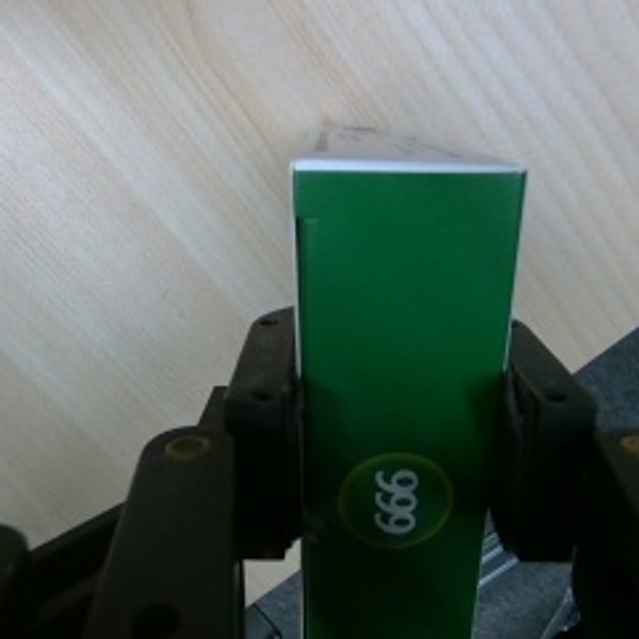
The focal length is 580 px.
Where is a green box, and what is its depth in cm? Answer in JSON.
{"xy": [408, 206], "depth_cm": 7.3}
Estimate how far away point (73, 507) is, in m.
0.242
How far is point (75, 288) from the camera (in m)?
0.216
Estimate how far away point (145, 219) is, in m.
0.211
